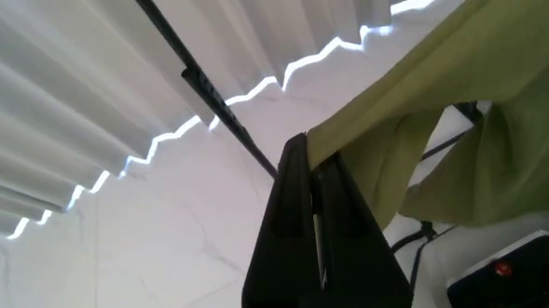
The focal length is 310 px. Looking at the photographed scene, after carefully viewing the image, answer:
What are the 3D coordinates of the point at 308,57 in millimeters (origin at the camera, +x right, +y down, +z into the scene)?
(174, -483, 1498)

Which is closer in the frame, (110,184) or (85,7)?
(85,7)

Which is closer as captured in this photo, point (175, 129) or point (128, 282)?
point (128, 282)

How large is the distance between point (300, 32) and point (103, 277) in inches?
54.94

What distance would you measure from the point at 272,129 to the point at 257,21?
46.8cm

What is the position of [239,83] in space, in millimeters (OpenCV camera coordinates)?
(-171, -346, 1480)

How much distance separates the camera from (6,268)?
1525 mm

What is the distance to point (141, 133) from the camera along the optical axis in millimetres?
1503

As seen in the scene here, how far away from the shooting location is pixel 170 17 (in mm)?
1132

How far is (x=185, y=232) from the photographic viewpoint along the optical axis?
4.238ft

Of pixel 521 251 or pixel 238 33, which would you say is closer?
pixel 521 251

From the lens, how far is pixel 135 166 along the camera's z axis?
1.566 metres

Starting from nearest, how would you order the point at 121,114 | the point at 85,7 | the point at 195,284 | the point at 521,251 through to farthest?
the point at 521,251
the point at 85,7
the point at 195,284
the point at 121,114

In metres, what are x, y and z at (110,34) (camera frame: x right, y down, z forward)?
(-0.586, -0.427, 1.083)

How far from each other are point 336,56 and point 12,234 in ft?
6.343

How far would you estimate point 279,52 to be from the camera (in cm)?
141.9

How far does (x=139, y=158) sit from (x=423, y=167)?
1311 mm

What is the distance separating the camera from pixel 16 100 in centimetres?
113.2

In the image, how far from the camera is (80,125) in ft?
4.286

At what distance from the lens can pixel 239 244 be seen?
1.184 m

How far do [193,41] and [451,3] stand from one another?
1198 mm

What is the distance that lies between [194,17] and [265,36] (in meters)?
0.313

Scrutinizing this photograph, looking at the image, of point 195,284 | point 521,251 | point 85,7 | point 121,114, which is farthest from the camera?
point 121,114
